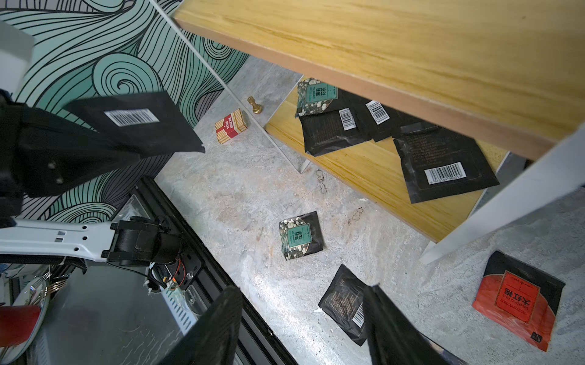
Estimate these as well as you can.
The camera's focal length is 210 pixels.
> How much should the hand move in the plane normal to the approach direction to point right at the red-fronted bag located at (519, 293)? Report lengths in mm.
The gripper should go 300 mm to the right and 167 mm down.
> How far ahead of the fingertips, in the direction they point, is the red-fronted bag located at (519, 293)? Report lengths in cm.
Approximately 12.5 cm.
